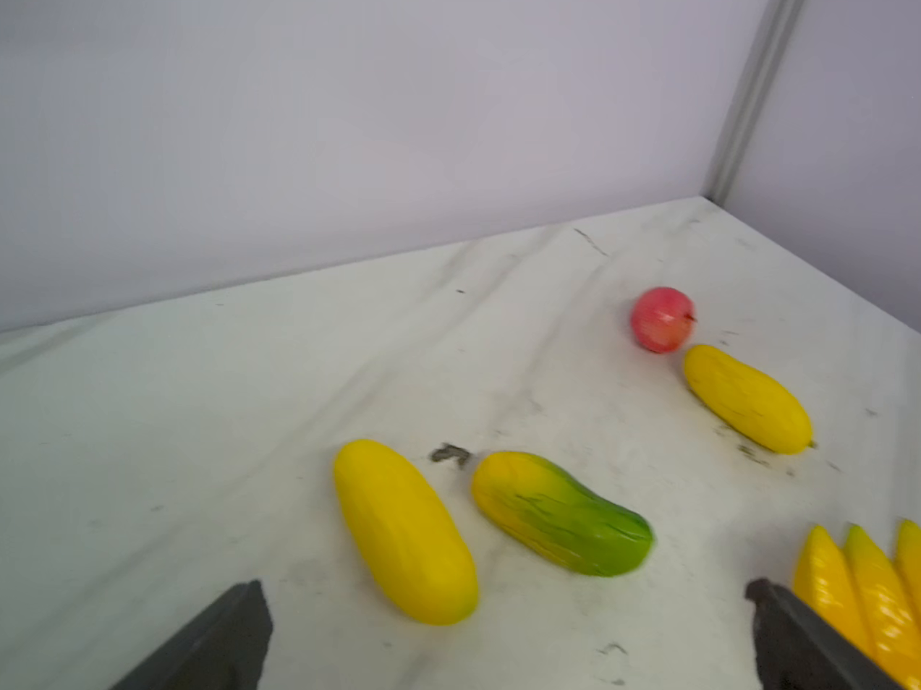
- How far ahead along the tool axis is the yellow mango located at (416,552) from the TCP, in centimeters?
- Approximately 13.2 cm.
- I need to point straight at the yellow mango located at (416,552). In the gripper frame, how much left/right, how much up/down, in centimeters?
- Shift 5.2 cm to the left and 13.4 cm down.
